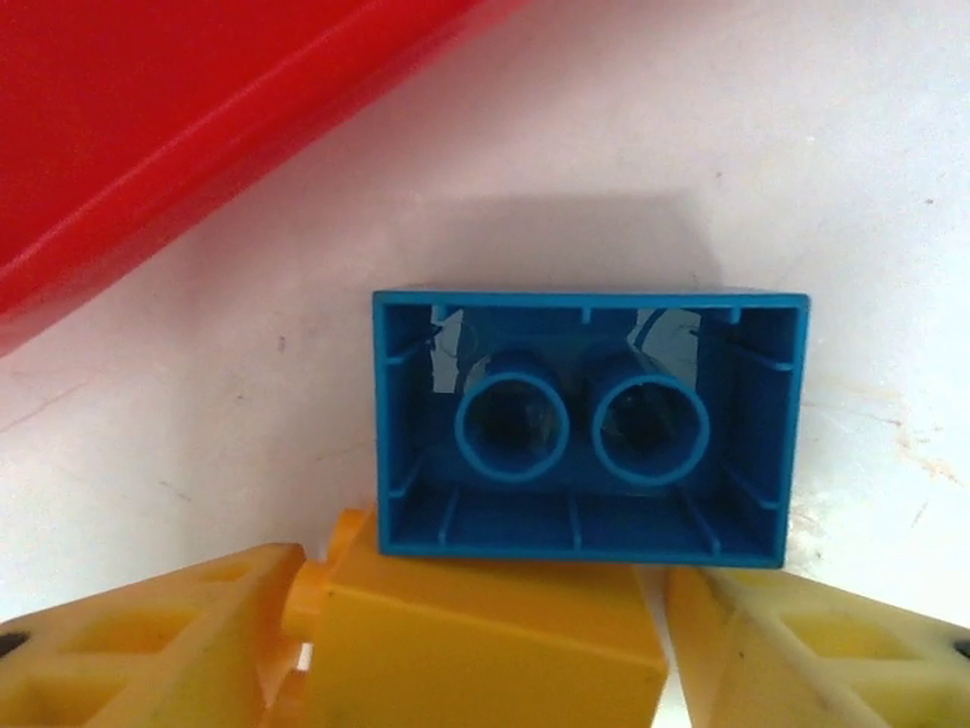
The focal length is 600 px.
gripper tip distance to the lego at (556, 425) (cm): 3.6
